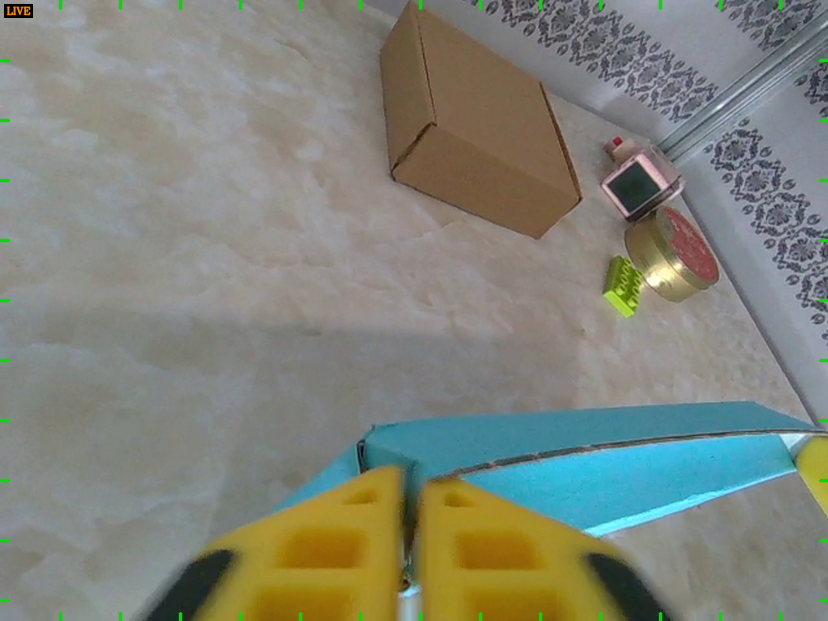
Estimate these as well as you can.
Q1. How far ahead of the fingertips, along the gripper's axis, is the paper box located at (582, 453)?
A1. 1.0 inches

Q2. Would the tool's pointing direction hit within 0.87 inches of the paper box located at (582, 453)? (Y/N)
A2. N

